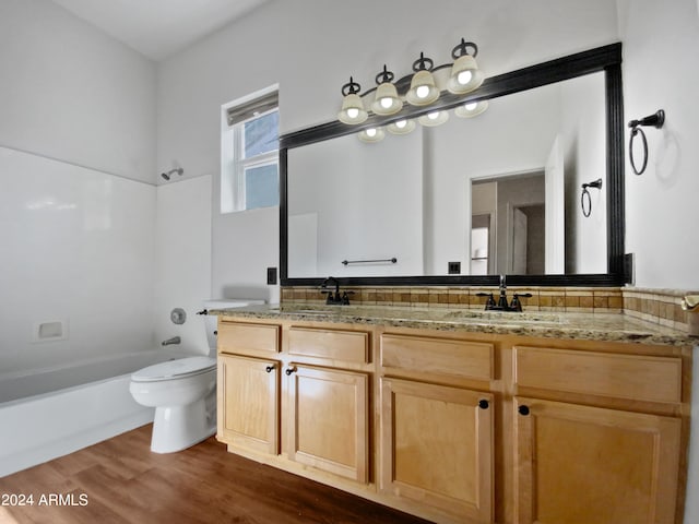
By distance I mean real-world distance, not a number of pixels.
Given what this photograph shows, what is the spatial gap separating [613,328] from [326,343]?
1033 mm

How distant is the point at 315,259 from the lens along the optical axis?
2141 millimetres

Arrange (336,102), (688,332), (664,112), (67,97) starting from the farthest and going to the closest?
(67,97) → (336,102) → (664,112) → (688,332)

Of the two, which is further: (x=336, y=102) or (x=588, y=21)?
(x=336, y=102)

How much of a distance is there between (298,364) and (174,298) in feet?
6.29

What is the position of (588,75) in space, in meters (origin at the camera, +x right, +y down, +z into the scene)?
(1.07, -0.84, 1.45)

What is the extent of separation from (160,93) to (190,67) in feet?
1.51

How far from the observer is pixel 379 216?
75.2 inches

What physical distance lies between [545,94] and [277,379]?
1.87m

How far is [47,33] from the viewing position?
238cm

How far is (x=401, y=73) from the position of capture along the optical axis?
188cm

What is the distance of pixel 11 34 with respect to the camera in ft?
7.28

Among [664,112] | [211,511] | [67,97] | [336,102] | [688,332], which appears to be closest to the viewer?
[688,332]

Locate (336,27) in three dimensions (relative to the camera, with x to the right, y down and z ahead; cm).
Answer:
(-8, -153, 211)

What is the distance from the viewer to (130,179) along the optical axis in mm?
2879

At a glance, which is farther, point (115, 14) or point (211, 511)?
point (115, 14)

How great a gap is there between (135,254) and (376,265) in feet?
7.55

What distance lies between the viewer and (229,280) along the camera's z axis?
99.8 inches

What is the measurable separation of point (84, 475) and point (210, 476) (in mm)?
659

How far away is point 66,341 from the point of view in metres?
2.42

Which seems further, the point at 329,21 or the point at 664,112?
the point at 329,21

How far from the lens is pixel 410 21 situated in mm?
1859

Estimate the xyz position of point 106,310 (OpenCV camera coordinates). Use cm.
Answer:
(-202, 40, 267)
